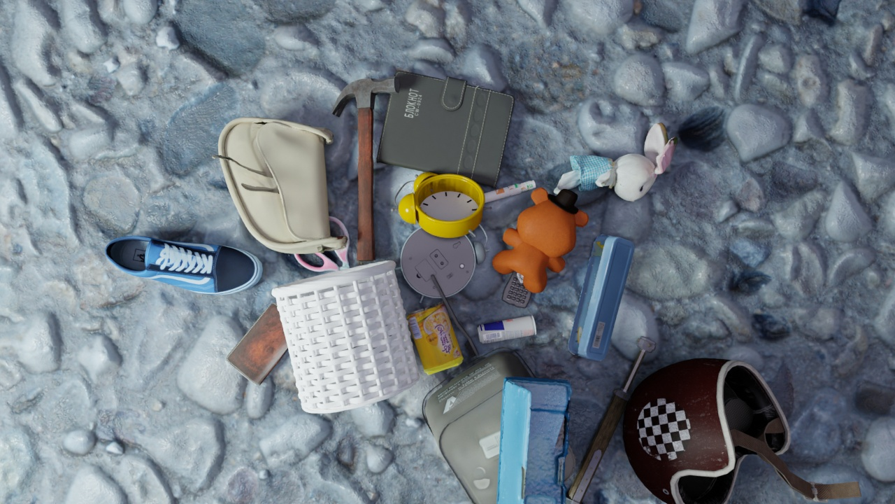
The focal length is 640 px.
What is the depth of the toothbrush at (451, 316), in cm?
104.4
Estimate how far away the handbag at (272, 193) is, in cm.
102.0
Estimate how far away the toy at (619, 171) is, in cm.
105.1
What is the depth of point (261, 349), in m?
1.054
